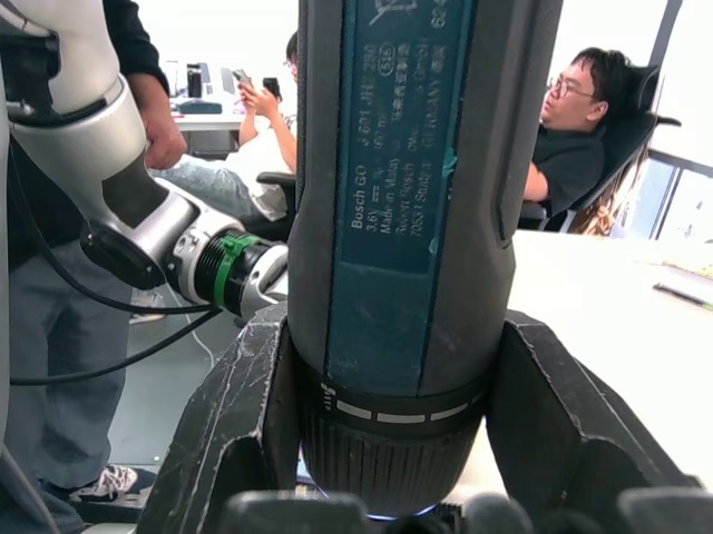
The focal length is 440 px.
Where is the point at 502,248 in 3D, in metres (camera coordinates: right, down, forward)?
(0.021, -0.003, 0.065)

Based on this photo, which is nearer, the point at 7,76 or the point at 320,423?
the point at 320,423

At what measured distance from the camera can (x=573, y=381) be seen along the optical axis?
6.5cm

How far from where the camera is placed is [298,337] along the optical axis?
7.4 centimetres

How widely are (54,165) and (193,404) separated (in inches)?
10.43

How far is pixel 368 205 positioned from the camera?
6.2cm

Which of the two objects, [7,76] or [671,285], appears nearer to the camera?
[7,76]

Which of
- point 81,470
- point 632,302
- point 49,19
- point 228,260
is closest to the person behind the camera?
point 49,19

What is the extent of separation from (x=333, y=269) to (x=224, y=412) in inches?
0.99

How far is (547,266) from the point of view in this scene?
1.842 ft

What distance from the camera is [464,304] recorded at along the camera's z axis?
0.215 feet

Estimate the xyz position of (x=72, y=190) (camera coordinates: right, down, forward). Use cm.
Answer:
(-18.2, -4.9, 27.4)

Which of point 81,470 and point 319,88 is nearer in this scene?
point 319,88

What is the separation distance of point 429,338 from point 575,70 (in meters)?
1.40

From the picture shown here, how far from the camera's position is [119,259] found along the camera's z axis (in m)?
0.29

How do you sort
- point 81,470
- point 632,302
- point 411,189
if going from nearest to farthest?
point 411,189
point 632,302
point 81,470

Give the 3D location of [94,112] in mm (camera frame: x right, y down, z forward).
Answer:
(-154, -90, 250)

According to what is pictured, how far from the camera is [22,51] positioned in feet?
0.71

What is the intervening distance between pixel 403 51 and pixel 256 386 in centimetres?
5.0

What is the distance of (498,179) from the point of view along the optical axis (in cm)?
6.1

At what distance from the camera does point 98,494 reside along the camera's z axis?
0.91 metres
